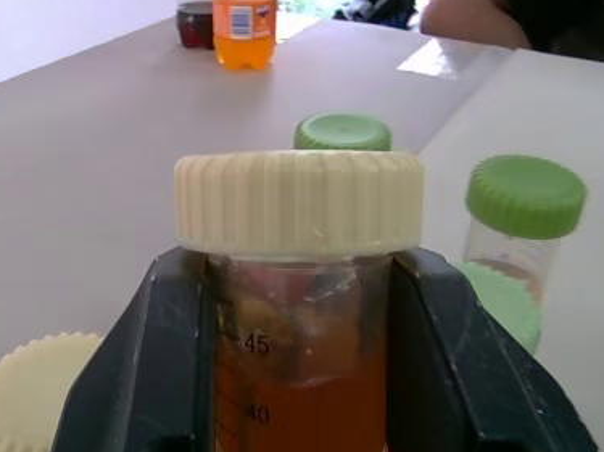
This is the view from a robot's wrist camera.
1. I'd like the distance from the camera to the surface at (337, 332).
8.6 cm.
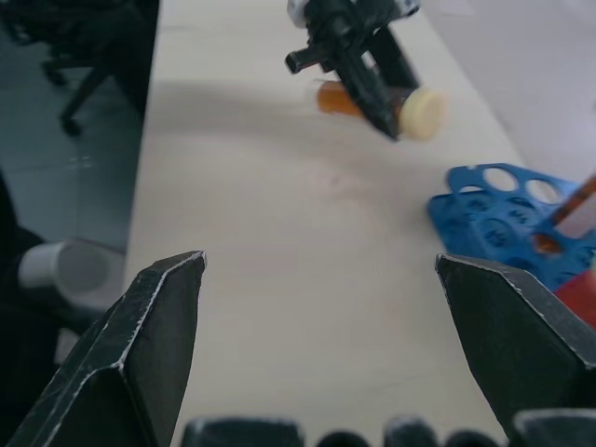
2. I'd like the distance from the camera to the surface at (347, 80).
27.9 cm.
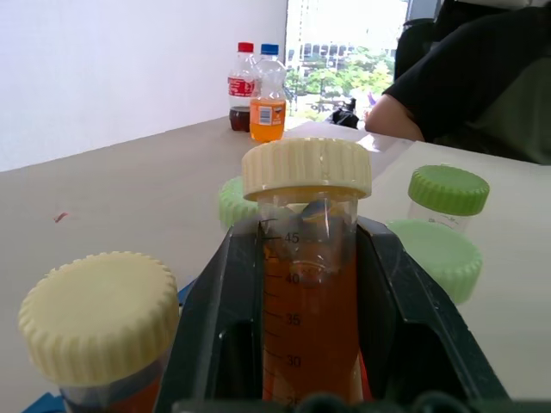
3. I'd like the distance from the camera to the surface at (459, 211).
15.9 cm.
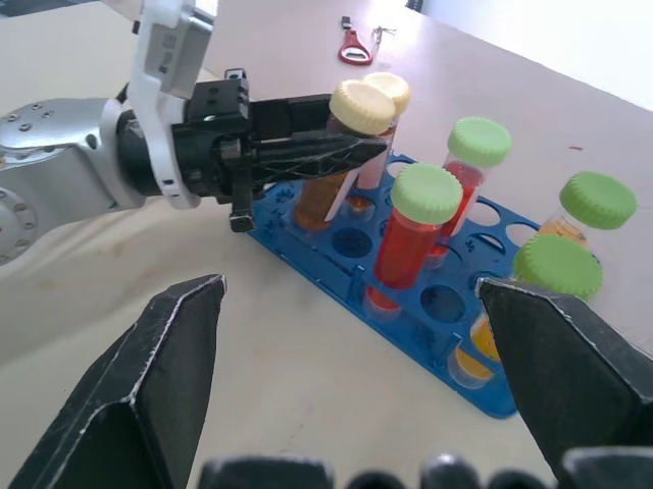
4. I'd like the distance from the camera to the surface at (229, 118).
20.7 cm.
